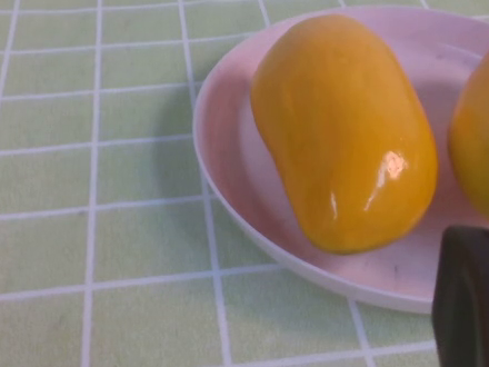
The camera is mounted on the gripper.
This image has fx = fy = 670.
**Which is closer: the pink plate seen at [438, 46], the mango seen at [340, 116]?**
mango

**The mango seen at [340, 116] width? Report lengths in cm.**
6.0

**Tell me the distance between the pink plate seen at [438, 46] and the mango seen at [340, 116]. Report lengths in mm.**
144

